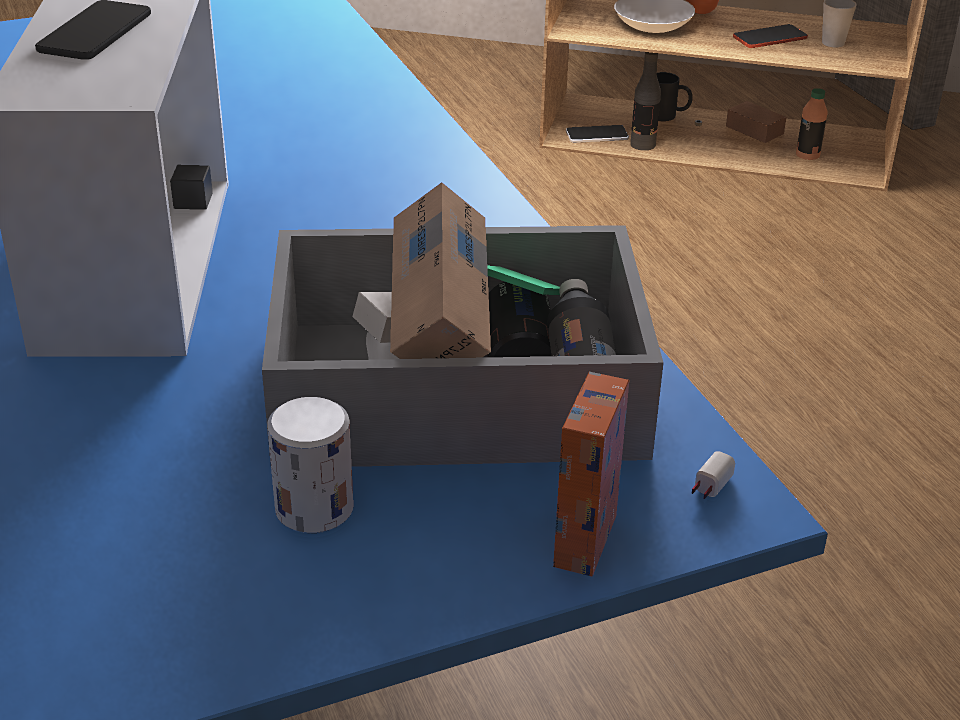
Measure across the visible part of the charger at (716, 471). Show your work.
Real span ~ 4.5 cm
Opposite edges: (700, 491), (729, 456)
Span in the image = sqrt((729 - 700)**2 + (491 - 456)**2) = 45 px
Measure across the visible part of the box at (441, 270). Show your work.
Real span ~ 9.6 cm
Opposite edges: (392, 270), (487, 270)
Span in the image = 487 - 392 = 95 px
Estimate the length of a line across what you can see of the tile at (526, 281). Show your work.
Real span ~ 8.1 cm
Opposite edges: (487, 268), (559, 293)
Span in the image = sqrt((559 - 487)**2 + (293 - 268)**2) = 76 px
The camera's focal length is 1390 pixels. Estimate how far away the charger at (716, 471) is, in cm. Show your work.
Depth = focal length * real span / span in the image = 1390 * 4.5 / 45 = 139.0 cm
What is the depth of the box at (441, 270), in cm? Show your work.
Depth = focal length * real span / span in the image = 1390 * 9.6 / 95 = 140.5 cm
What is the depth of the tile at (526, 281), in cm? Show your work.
Depth = focal length * real span / span in the image = 1390 * 8.1 / 76 = 148.1 cm
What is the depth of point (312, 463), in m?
1.248
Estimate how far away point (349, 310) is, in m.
1.568
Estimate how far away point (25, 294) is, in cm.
147.7
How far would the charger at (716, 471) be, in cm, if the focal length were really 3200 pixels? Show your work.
Depth = focal length * real span / span in the image = 3200 * 4.5 / 45 = 320.0 cm
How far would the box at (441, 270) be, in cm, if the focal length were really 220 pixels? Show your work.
Depth = focal length * real span / span in the image = 220 * 9.6 / 95 = 22.2 cm
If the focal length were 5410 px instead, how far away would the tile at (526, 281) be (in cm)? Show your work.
Depth = focal length * real span / span in the image = 5410 * 8.1 / 76 = 576.6 cm
